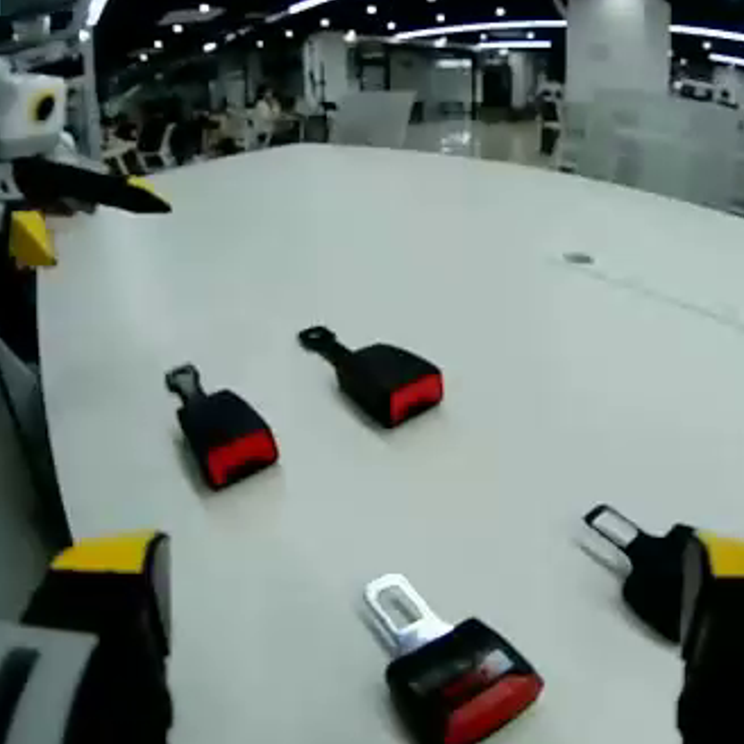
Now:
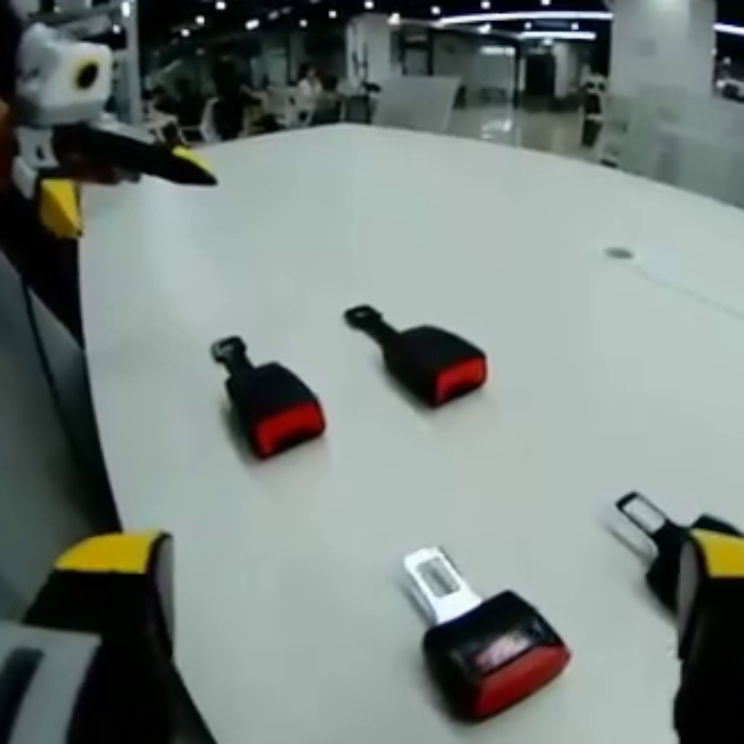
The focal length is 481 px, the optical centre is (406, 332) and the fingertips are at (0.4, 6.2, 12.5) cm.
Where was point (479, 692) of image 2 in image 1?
[448, 726]
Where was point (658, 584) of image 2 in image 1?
[634, 600]
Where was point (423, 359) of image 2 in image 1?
[377, 378]
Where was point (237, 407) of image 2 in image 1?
[188, 437]
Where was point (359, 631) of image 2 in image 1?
[323, 664]
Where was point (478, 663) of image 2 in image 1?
[447, 695]
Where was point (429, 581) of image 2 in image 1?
[391, 610]
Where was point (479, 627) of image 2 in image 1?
[444, 657]
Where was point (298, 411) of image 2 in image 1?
[249, 439]
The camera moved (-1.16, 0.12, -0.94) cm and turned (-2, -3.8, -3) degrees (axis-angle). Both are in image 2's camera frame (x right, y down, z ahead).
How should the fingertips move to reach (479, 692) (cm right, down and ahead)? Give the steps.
Match in image 1: (448, 726)
Lens distortion: too large to triangulate
Depth ≈ 13.9 cm
Right of the camera ≈ 2.7 cm
Down from the camera ≈ 13.3 cm
From the fingertips = (right, down, depth) - fingertips = (2.7, 13.3, 13.9) - (0.4, 6.2, 12.5) = (2.3, 7.1, 1.4) cm
Would closing now pinch that exact spot? no
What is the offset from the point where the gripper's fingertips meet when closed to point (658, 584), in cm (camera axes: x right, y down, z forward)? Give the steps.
Match in image 1: (634, 600)
Lens distortion: too large to triangulate
Depth ≈ 18.8 cm
Right of the camera ≈ 12.4 cm
Down from the camera ≈ 12.3 cm
From the fingertips = (right, down, depth) - fingertips = (12.4, 12.3, 18.8) - (0.4, 6.2, 12.5) = (12.0, 6.1, 6.3) cm
Would closing now pinch that exact spot? no
